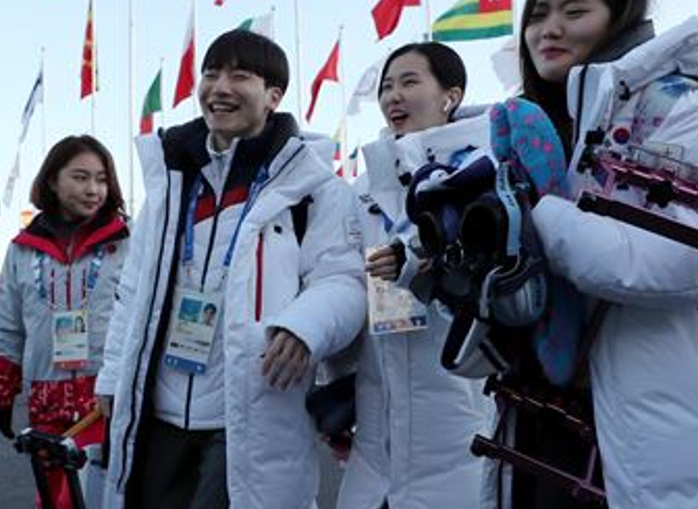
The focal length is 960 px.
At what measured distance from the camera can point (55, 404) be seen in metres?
3.55

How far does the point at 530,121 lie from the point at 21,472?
279 inches

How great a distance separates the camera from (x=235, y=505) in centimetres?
230

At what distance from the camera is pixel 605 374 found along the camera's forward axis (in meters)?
1.72

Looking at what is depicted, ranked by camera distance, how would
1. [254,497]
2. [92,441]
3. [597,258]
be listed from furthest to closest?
[92,441], [254,497], [597,258]

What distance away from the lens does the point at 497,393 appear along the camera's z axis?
1.93 metres

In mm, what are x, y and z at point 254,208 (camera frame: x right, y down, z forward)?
(-248, -120, 2494)

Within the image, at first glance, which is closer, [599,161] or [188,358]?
[599,161]

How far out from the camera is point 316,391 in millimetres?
2521

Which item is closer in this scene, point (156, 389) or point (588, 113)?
point (588, 113)

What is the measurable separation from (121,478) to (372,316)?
31.0 inches

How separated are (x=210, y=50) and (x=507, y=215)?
1333 millimetres

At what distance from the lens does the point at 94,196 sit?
3.68 m

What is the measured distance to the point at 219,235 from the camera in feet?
8.52

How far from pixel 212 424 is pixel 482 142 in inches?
39.1

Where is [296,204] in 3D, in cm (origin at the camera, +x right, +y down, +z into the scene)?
(-14, -13, 257)

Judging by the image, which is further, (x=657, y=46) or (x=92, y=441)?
(x=92, y=441)

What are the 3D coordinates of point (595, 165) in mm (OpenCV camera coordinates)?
(429, -160, 1745)

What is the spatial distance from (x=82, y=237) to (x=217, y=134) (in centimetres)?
124

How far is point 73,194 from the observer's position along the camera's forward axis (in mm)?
3662

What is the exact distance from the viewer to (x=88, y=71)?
53.9 feet

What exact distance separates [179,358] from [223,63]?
0.83 metres

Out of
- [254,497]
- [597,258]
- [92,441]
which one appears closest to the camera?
[597,258]
